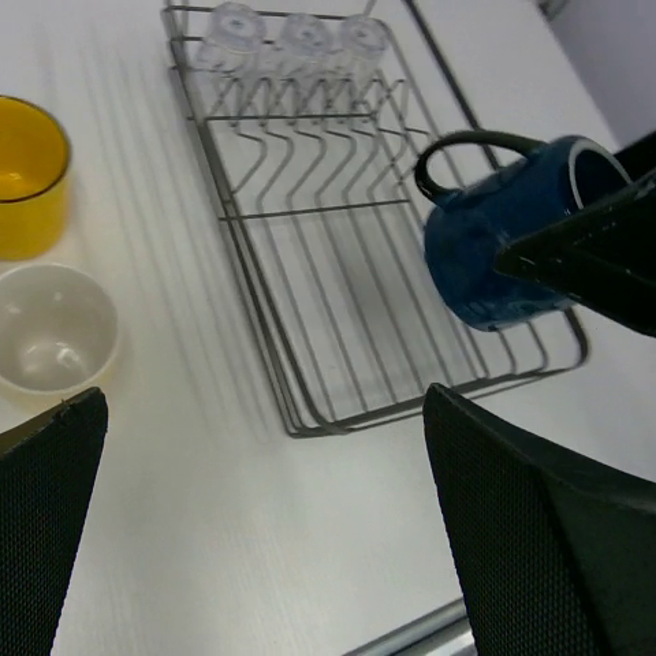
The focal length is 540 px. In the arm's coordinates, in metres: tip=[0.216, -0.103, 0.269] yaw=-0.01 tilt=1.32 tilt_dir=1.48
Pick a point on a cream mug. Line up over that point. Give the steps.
Cream mug: at (44, 321)
Where the gripper would land: (146, 505)
Gap right in the picture ~ -0.082 m
Gap up in the picture ~ 0.110 m
Picture right, in the arm's axes = (cos(yaw), sin(yaw)) = (cos(-0.01), sin(-0.01)) = (1.000, -0.010)
Picture up, in the arm's axes = (-sin(yaw), cos(yaw)) = (0.010, 1.000)
Move = gap right * picture right + gap up * picture up = -0.082 * (1.000, -0.010) + 0.110 * (0.010, 1.000) = (-0.081, 0.111) m
Goal = tip + move = (0.216, -0.103) + (-0.081, 0.111) = (0.135, 0.008) m
Length of the move = sqrt((-0.081)**2 + 0.111**2) = 0.137 m
Lined up before the move (within 0.02 m)? 0.137 >= 0.02, so no
